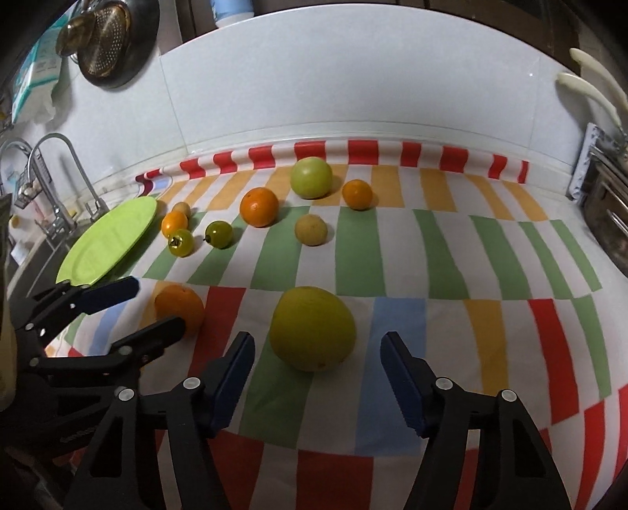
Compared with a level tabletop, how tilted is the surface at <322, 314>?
19°.

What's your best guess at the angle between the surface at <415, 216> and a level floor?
0°.

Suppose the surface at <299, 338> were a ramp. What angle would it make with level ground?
36°.

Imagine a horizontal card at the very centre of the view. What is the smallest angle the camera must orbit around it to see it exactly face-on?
45°.

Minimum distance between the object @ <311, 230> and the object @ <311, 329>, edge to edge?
7.9 cm.

